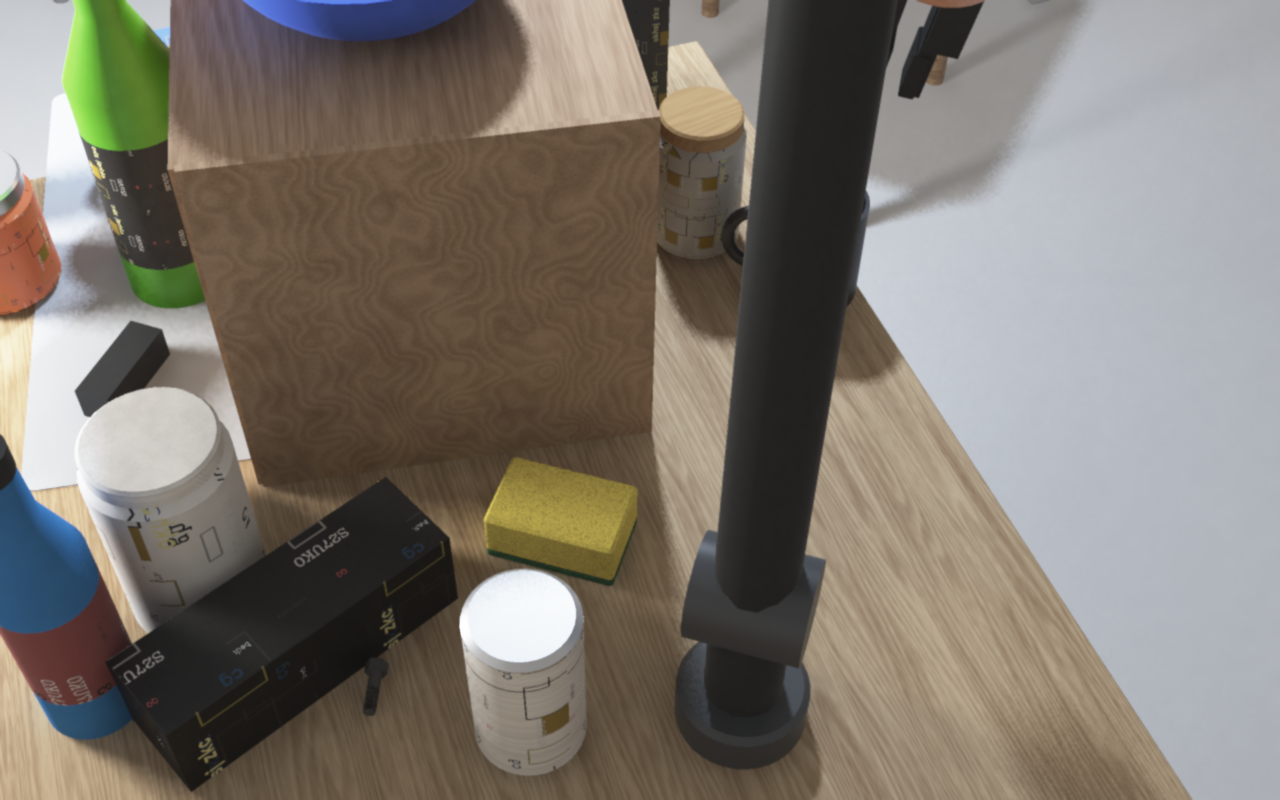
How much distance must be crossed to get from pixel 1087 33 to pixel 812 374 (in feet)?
6.363

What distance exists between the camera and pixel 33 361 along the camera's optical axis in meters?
1.086

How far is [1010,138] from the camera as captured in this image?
7.284ft

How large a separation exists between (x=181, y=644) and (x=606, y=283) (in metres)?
0.329

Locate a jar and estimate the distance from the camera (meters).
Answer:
[699, 169], 1.092 meters

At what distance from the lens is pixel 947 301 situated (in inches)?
78.47

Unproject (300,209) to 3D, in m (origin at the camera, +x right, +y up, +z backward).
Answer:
(-0.190, 0.107, -0.843)

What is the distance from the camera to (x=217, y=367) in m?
1.085

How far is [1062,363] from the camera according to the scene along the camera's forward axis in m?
1.921

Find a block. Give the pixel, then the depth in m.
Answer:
(123,367), 1.048 m

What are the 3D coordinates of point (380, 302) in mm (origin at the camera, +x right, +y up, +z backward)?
(-156, 59, -908)

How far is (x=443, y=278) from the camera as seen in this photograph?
2.964ft

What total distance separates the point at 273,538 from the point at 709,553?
336mm

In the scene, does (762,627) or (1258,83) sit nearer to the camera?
(762,627)

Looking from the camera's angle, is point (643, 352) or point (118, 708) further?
point (643, 352)

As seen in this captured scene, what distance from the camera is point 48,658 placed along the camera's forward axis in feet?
2.694

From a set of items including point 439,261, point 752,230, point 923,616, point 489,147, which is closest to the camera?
point 752,230

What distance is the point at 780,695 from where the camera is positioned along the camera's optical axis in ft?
2.858

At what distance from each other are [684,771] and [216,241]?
15.98 inches
